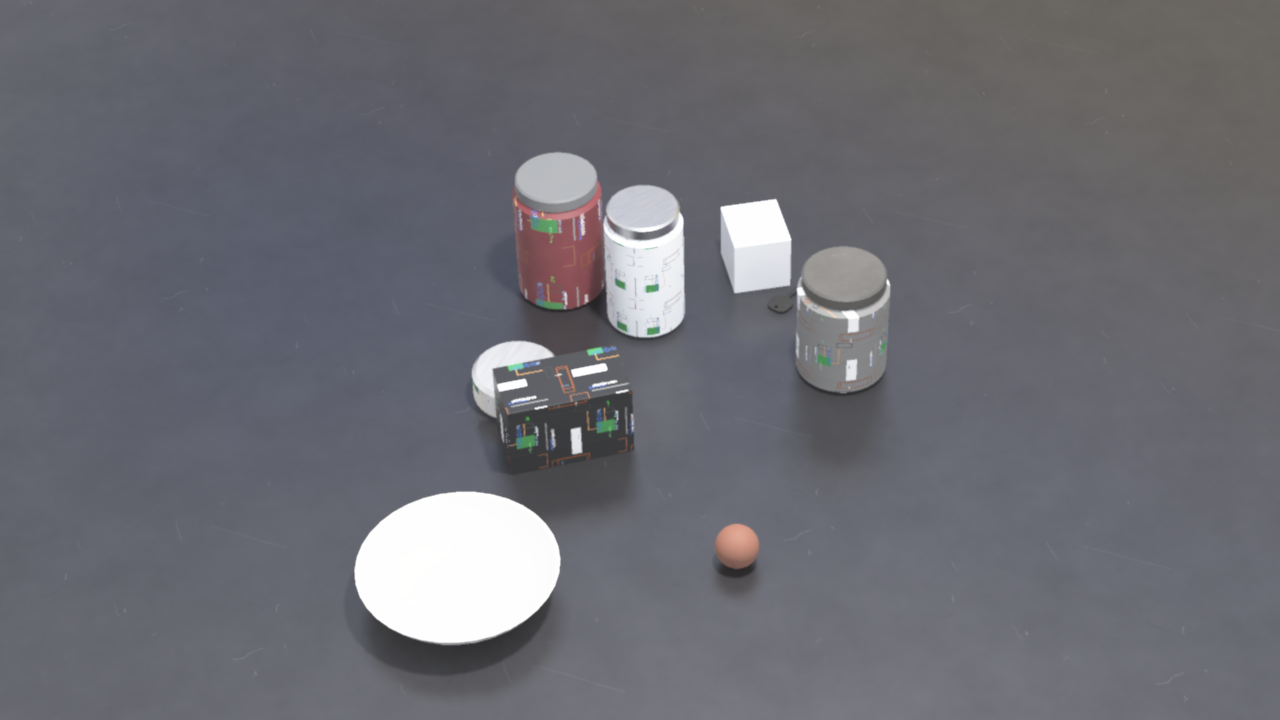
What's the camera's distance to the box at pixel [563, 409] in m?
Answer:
Roughly 2.28 metres
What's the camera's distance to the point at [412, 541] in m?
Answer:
Roughly 2.23 metres
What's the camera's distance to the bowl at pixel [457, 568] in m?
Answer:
Roughly 2.22 metres
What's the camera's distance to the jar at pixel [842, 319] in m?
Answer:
Roughly 2.32 metres
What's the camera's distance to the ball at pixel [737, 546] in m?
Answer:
Roughly 2.19 metres
